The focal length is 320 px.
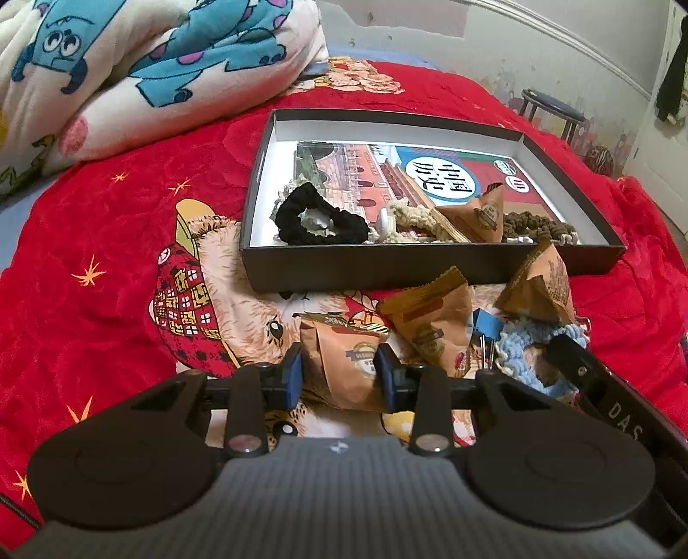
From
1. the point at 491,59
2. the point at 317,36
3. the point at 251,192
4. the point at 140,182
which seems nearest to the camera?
the point at 251,192

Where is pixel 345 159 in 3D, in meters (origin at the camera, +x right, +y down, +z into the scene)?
(0.005, -0.114, 0.308)

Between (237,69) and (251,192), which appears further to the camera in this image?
(237,69)

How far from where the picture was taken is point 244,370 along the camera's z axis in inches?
3.77

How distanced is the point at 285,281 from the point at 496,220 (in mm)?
150

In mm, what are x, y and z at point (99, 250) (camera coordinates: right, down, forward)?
(-195, -19, 207)

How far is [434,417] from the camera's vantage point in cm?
7.0

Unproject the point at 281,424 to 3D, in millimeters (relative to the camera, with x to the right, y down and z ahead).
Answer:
(-28, 72, 140)

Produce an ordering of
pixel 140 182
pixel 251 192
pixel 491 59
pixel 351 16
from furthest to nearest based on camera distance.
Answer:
pixel 491 59
pixel 351 16
pixel 140 182
pixel 251 192

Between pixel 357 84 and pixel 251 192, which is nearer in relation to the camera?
pixel 251 192

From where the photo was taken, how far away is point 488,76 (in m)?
1.185

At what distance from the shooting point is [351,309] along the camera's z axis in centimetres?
19.9

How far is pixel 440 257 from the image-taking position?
0.191 m

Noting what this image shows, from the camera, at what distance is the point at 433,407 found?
7.5cm

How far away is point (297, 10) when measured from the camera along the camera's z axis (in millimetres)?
349

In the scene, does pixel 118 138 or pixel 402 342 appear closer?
pixel 402 342

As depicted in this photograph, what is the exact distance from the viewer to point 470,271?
0.666 ft

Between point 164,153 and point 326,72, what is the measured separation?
414 mm

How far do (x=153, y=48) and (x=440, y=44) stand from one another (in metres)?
1.203

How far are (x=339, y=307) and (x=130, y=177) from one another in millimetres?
267

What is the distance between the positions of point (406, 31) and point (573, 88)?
116.5 centimetres

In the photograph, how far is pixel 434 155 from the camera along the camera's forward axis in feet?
1.085

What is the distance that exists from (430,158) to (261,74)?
0.249m
